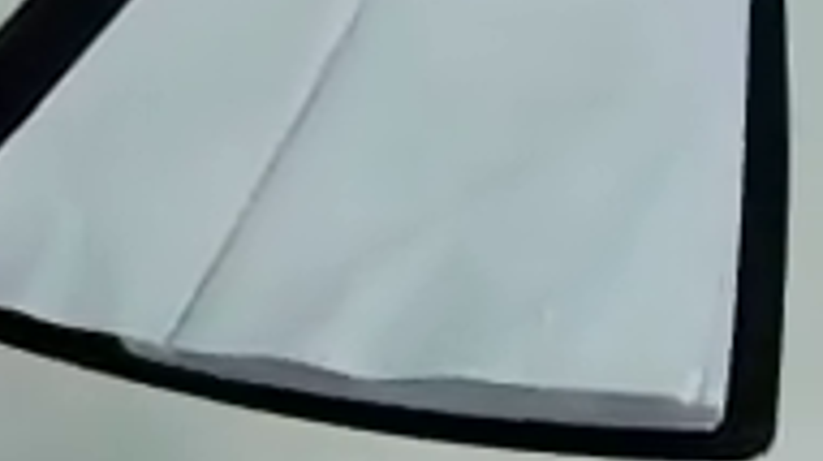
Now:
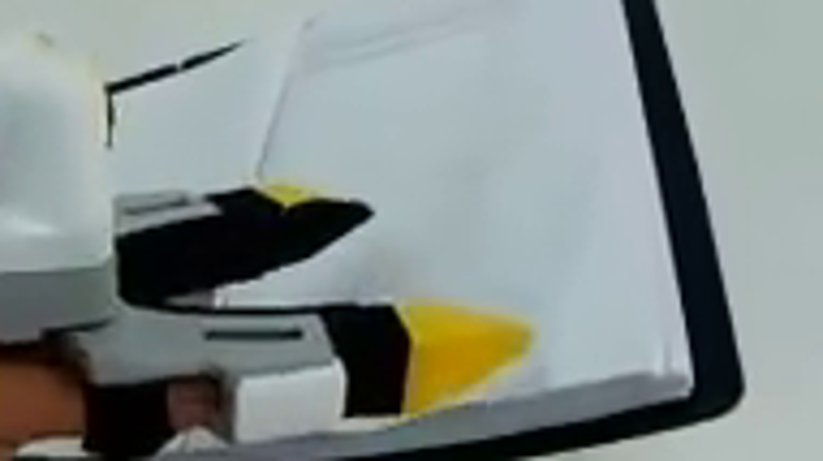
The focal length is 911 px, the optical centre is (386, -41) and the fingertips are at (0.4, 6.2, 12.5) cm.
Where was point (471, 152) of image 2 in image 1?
[555, 94]
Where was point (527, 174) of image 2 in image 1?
[605, 135]
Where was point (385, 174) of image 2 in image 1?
[461, 97]
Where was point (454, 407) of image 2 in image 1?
[462, 377]
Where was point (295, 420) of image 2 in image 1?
[302, 346]
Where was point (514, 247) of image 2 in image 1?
[571, 214]
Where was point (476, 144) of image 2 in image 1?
[562, 86]
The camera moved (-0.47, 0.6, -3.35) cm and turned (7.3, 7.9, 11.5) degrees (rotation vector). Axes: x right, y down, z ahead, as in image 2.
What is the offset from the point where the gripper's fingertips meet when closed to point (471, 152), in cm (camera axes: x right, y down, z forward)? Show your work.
Match in image 1: (555, 94)
Lens distortion: small
Corrected for the turn = (555, 94) rotated by (-7.3, -7.9, -11.5) degrees = (466, 187)
Disparity in y = 187 − 152 = 35 px
Pixels from centre = 187 − (-41) = 228 px
Depth = (focal length × move down − pixels from centre × move ahead) ÷ disparity = (911 × 0.6 − 228 × (-3.35)) ÷ 35 = (546.6 − (-763.8)) ÷ 35 = 1310.4 ÷ 35 = 37.4 cm
Right of the camera ≈ 3.6 cm
Down from the camera ≈ 8.1 cm
Offset = (right, down, depth) − fingertips = (3.6, 8.1, 37.4) − (0.4, 6.2, 12.5) = (3.2, 1.9, 24.9) cm
If I closed now, would that point be between the fingertips? no
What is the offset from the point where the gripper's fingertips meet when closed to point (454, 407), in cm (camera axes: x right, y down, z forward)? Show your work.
Match in image 1: (462, 377)
Lens distortion: too large to triangulate
Depth ≈ 26.4 cm
Right of the camera ≈ 2.2 cm
Down from the camera ≈ 14.2 cm
Offset = (right, down, depth) − fingertips = (2.2, 14.2, 26.4) − (0.4, 6.2, 12.5) = (1.8, 8.0, 13.9) cm
If I closed now, would that point be between the fingertips? no
